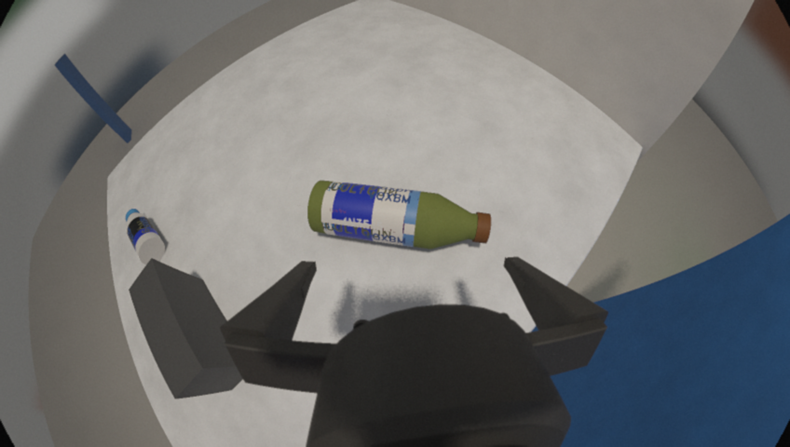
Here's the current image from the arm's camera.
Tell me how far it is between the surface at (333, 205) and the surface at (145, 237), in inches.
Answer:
Around 11 inches.
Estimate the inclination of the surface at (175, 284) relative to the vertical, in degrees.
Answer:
Around 0°.
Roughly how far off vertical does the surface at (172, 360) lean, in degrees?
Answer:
Around 90°.
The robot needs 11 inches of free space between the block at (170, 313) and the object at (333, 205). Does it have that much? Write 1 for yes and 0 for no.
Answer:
0
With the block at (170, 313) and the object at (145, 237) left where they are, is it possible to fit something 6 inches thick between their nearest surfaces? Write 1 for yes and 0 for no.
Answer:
0
